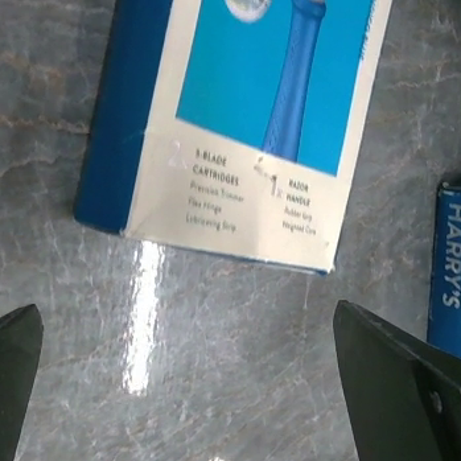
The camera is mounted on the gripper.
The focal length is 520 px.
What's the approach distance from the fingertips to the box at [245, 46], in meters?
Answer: Something like 0.088 meters.
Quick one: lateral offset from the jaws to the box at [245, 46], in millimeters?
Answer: Roughly 20 millimeters to the right for the box at [245, 46].
